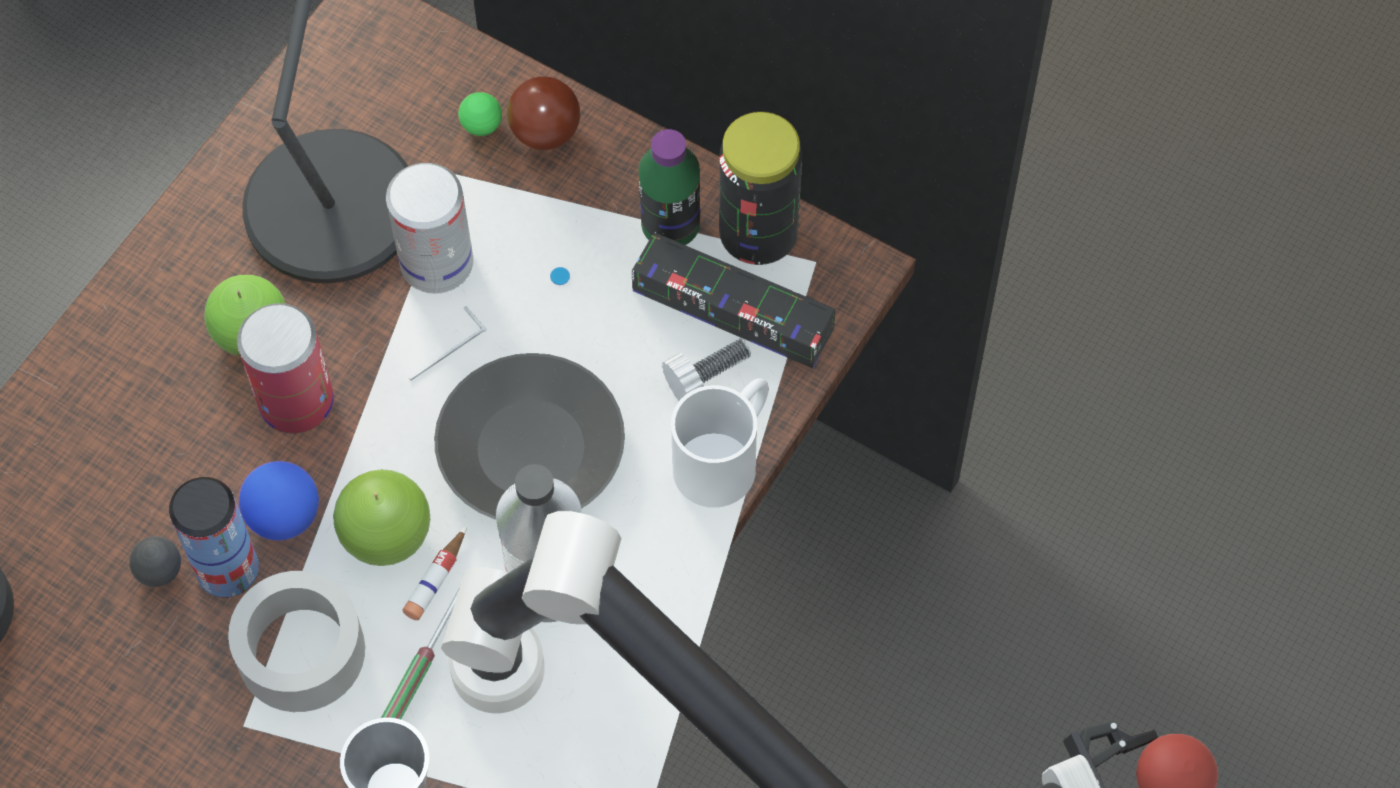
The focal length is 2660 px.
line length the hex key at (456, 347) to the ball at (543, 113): 0.23 meters
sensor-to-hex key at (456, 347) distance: 2.34 meters
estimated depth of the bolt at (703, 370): 2.30 meters
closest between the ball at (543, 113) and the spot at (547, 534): The spot at (547, 534)
